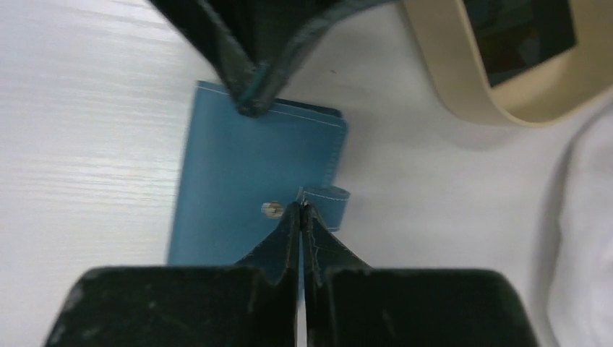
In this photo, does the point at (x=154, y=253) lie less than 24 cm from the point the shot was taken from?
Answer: yep
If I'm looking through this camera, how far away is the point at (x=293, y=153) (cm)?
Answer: 15.2 cm
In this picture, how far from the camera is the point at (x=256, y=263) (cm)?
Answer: 7.9 cm
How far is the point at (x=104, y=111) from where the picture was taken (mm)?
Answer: 151 mm
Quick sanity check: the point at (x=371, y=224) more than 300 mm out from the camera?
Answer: nope
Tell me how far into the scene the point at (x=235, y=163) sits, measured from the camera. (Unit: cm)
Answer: 14.9 cm
